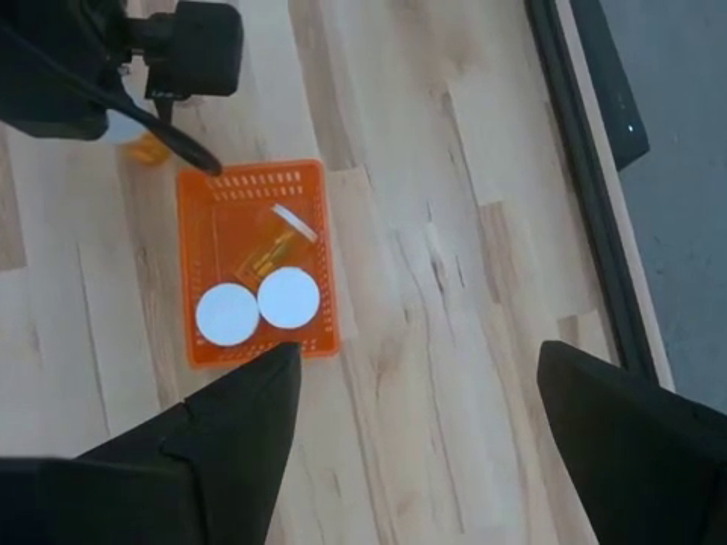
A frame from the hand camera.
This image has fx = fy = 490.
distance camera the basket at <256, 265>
approximately 42.2 cm

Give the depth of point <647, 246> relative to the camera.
approximately 132.2 cm

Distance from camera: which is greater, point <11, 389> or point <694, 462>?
point <11, 389>

